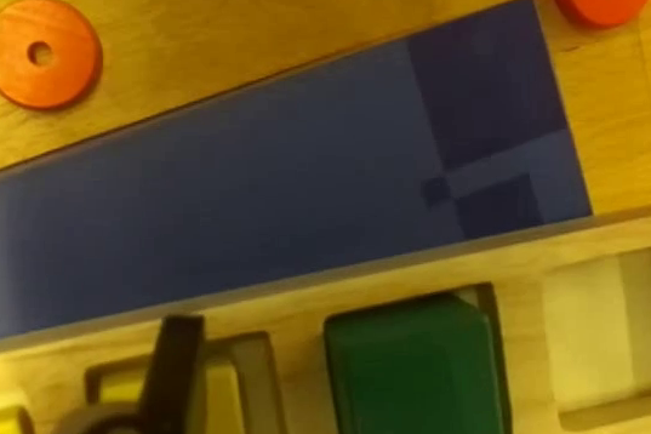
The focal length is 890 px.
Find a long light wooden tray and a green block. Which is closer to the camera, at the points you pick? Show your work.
Long light wooden tray: at (527, 378), depth ~ 20.3 cm
Green block: at (417, 395), depth ~ 18.2 cm
Comparison: 18.2 < 20.3
Answer: green block
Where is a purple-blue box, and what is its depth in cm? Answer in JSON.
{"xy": [229, 178], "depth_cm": 19.3}
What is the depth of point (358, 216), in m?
0.20
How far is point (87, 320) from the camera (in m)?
0.19
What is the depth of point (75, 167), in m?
0.19
